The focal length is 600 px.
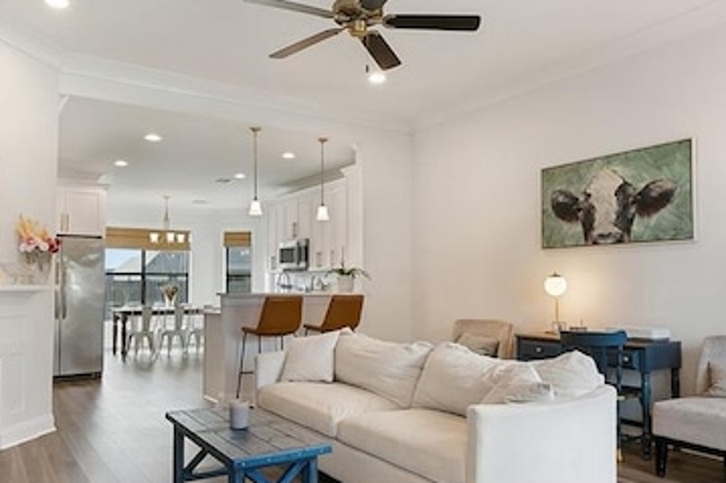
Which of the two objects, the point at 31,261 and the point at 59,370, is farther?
the point at 59,370

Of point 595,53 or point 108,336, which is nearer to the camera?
point 595,53

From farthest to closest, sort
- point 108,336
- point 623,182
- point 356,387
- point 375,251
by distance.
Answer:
point 108,336 → point 375,251 → point 623,182 → point 356,387

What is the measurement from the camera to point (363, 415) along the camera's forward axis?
3.26m

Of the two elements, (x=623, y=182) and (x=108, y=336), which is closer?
(x=623, y=182)

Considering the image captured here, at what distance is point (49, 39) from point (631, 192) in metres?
4.59

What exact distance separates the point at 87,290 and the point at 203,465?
4.55 m

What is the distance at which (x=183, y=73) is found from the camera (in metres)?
5.24

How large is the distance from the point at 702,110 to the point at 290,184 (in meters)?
6.23

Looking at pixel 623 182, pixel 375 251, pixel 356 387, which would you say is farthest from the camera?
pixel 375 251

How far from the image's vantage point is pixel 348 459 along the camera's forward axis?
313 centimetres

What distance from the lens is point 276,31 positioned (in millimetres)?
4390

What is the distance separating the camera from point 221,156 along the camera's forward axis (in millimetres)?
7510

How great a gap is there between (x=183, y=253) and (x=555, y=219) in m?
8.70

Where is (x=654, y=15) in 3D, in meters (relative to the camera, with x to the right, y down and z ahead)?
(1.99, -1.55, 4.36)

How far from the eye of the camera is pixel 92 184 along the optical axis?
832cm

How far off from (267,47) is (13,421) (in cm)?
337

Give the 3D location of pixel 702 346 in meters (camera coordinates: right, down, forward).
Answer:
(2.26, 0.71, 4.17)

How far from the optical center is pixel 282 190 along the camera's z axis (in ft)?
32.4

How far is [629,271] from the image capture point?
4792mm

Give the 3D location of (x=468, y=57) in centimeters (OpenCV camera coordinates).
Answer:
(84, -149, 501)

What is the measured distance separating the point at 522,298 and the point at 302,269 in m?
3.95

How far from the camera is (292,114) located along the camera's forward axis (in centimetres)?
615
